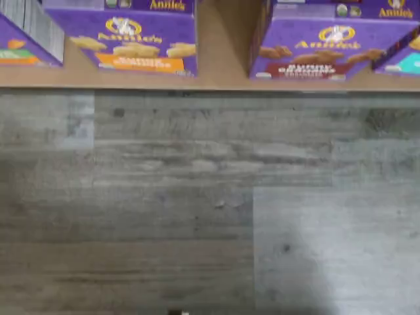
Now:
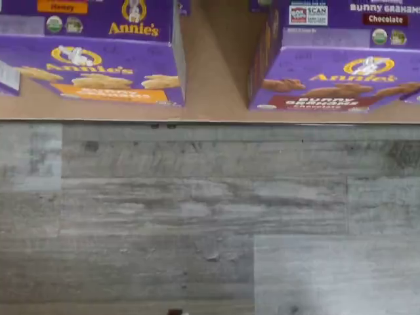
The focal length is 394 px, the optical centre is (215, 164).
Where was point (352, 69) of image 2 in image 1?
[325, 37]
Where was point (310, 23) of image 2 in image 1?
[293, 1]
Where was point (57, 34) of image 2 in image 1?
[113, 8]
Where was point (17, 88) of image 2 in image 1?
[61, 60]
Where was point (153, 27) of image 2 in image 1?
[181, 2]
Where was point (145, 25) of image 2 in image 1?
[175, 1]
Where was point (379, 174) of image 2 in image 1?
[357, 137]
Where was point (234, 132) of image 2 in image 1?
[237, 102]
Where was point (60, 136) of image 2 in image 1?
[93, 104]
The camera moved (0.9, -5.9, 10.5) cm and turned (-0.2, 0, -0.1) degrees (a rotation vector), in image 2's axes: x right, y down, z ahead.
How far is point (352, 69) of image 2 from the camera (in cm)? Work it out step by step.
In image 1: (325, 37)
Lens distortion: small
Without the rotation = (325, 37) rotated by (0.2, 0, 0.1) degrees = (325, 36)
Disparity in y = 36 − 69 = -33 px
Pixels from centre = 36 − 164 = -128 px
Depth = (focal length × move down − pixels from centre × move ahead) ÷ disparity = (394 × (-5.9) − (-128) × 10.5) ÷ (-33) = (-2324.6 − (-1344)) ÷ (-33) = -980.6 ÷ (-33) = 29.7 cm
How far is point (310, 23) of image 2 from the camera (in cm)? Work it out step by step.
In image 1: (293, 1)
Lens distortion: small
Without the rotation = (293, 1) rotated by (0.2, 0, 0.1) degrees = (293, 0)
Disparity in y = 0 − 23 = -23 px
Pixels from centre = 0 − 164 = -164 px
Depth = (focal length × move down − pixels from centre × move ahead) ÷ disparity = (394 × (-5.9) − (-164) × 10.5) ÷ (-23) = (-2324.6 − (-1722)) ÷ (-23) = -602.6 ÷ (-23) = 26.2 cm
